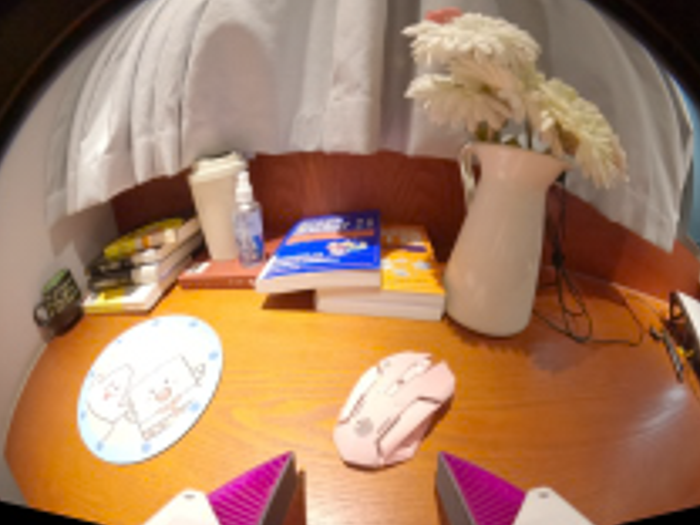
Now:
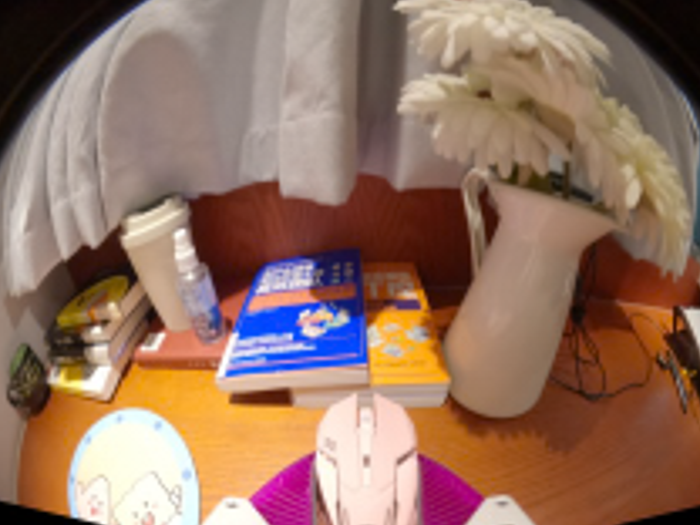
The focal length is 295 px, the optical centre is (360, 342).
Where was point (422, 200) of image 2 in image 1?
[432, 175]
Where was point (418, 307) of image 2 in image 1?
[425, 251]
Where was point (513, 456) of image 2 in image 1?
[501, 364]
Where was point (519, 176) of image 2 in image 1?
[487, 135]
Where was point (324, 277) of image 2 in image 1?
[350, 226]
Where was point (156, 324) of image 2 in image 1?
[202, 257]
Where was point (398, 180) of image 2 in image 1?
[410, 148]
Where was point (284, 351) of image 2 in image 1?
[314, 262]
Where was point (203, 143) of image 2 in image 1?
[265, 114]
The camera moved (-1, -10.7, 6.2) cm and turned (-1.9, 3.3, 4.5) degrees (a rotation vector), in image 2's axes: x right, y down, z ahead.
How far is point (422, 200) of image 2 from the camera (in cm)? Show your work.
Match in image 1: (432, 175)
Lens distortion: too large to triangulate
Depth ≈ 34.7 cm
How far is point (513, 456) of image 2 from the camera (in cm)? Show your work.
Match in image 1: (501, 364)
Lens distortion: too large to triangulate
Depth ≈ 24.1 cm
